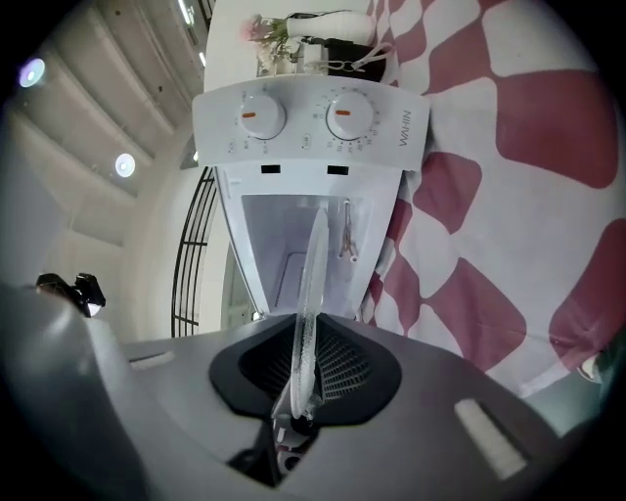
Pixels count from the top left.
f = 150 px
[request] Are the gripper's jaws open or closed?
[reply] They appear closed.
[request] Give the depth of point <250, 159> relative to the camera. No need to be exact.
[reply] approx. 5 in
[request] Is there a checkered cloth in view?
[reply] Yes, there is.
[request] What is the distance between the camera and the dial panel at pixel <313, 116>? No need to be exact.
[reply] approx. 4 in
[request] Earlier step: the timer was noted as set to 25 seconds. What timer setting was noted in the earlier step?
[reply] 25 seconds
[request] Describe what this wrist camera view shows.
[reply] A white appliance with two round knobs and an open compartment sits in front of the gripper, beside a red and white checkered cloth. Pink flowers and a few other items are at the top, and a pale ceiling with round lights is on the left. A translucent, ridged piece and black gripper parts are in the foreground.
